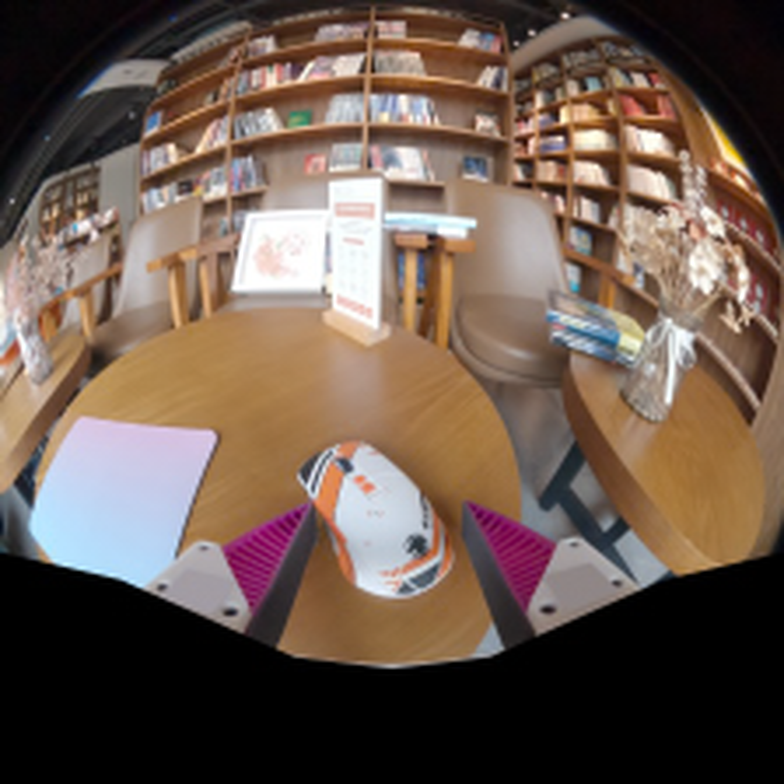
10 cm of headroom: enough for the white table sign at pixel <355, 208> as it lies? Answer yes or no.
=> No
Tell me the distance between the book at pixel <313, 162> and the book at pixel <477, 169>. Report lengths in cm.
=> Approximately 104.2 cm
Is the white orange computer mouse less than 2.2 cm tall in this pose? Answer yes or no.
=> No
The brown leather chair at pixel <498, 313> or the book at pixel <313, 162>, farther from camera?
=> The book
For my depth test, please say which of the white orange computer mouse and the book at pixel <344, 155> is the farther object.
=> The book
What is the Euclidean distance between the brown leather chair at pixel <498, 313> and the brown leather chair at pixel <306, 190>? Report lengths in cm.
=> Approximately 74.0 cm
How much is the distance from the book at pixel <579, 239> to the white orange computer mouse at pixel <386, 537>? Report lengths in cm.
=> Approximately 295.4 cm
